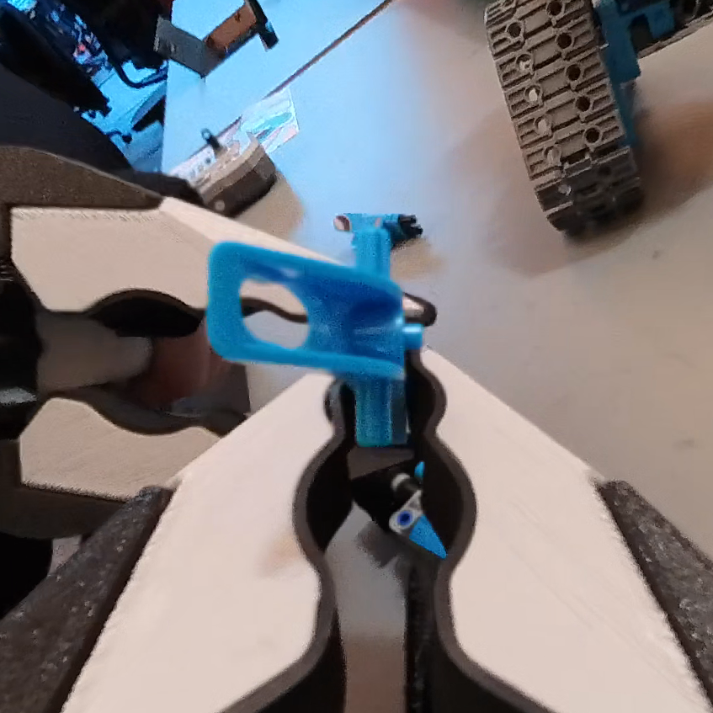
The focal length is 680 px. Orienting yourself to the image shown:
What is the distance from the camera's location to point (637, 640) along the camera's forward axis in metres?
0.068

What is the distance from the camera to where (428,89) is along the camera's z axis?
49.5 cm

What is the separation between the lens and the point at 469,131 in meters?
0.417

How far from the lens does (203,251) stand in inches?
6.14

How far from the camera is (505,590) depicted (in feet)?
0.246

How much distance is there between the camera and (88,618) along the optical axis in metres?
0.075

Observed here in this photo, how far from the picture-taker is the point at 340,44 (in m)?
0.700
